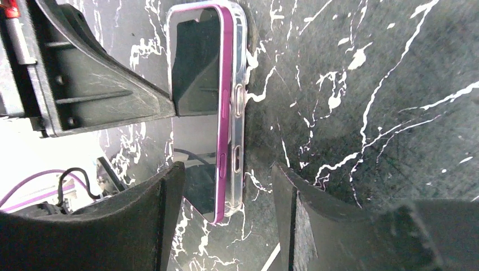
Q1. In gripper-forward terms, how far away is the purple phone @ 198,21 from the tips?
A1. 0.07 metres

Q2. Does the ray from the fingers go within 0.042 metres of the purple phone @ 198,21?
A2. no

